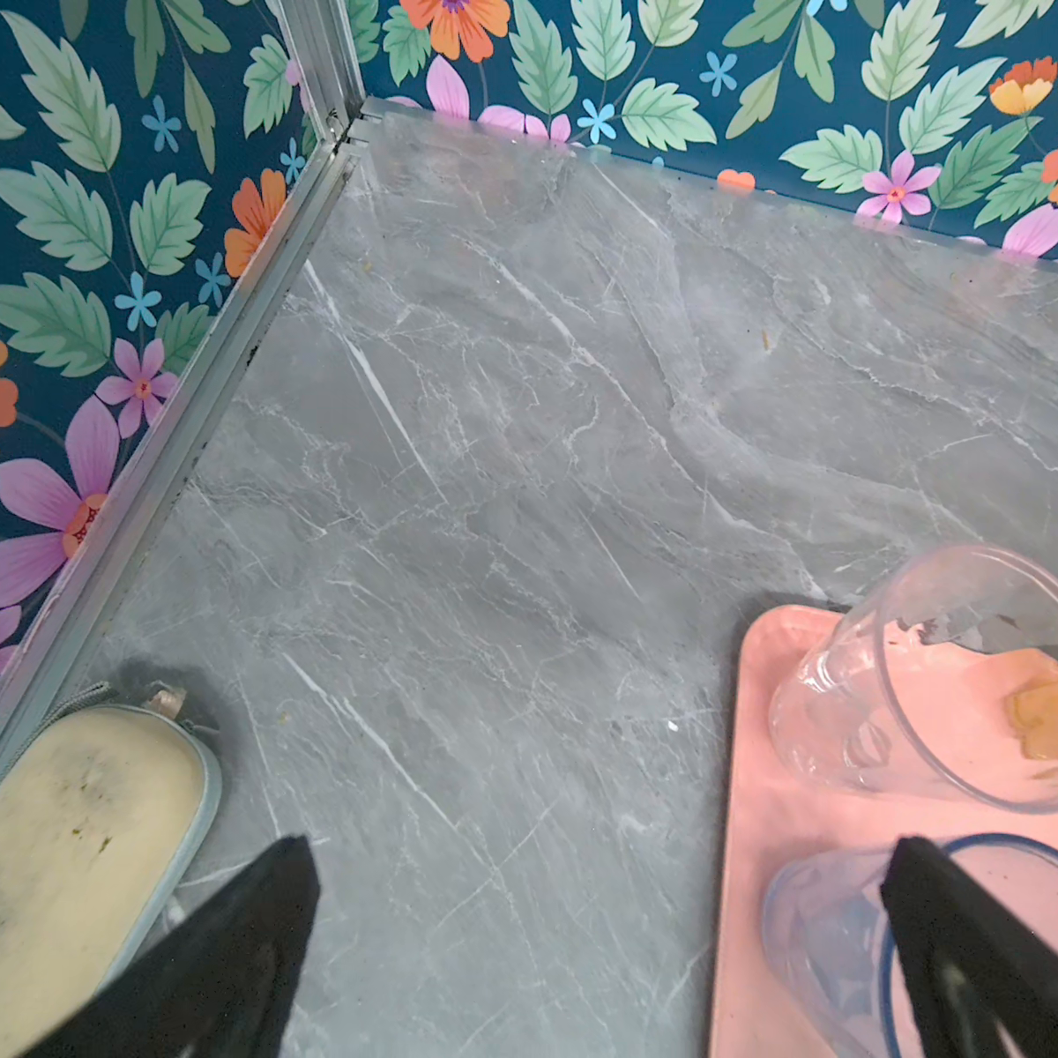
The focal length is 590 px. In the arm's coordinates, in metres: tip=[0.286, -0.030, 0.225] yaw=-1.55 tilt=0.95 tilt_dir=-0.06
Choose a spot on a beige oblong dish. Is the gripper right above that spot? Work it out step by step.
Beige oblong dish: pixel (26, 920)
Going straight down, the gripper lands at: (565, 862)
Gap right in the image ≈ -0.198 m
Gap up in the image ≈ -0.016 m
Image right, in the arm's axes = (cos(yaw), sin(yaw)) = (cos(-1.55), sin(-1.55)) = (0.021, -1.000)
Image up, in the arm's axes = (-sin(yaw), cos(yaw)) = (1.000, 0.021)
Move = gap right · image right + gap up · image up = -0.198 · (0.021, -1.000) + (-0.016) · (1.000, 0.021) = (-0.020, 0.198) m
Target = tip + move = (0.286, -0.030) + (-0.020, 0.198) = (0.266, 0.168) m
Distance to move = √((-0.020)² + 0.198²) = 0.199 m
Lined up (within 0.02 m)? 0.199 ≥ 0.02, so no
